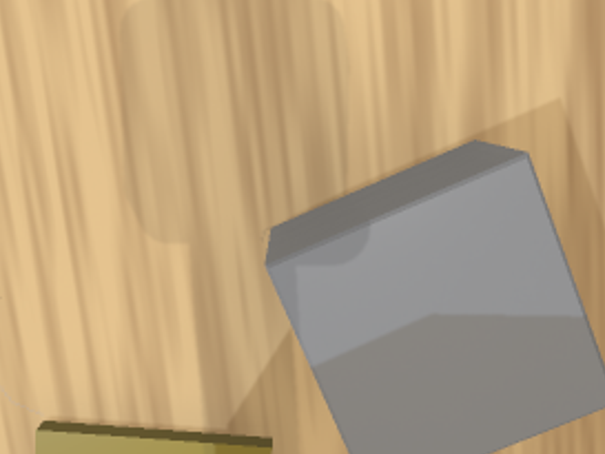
Tell me if the spot at pixel (69,308) is nearer to the camera than 400 millimeters. (yes/no) -> Yes
Is the cube at (439,315) less than 240 millimeters from the camera? (yes/no) -> Yes
How far does the spot at pixel (384,169) lie from the point of view of this shot, in mm? -> 184 millimeters
The spot at pixel (477,375): less than 350 millimeters from camera? (yes/no) -> Yes
Determine whether the spot at pixel (160,337) is located at a distance greater than 100 millimeters from the camera. (yes/no) -> Yes
What is the distance between the camera and the spot at pixel (196,335), in mm? -> 188 millimeters
Looking at this photo, what's the depth of the spot at pixel (415,7), in mm? -> 180 millimeters
how far away is the spot at pixel (196,335) from the cube at (439,315)
Measure in mm. -> 64 millimeters
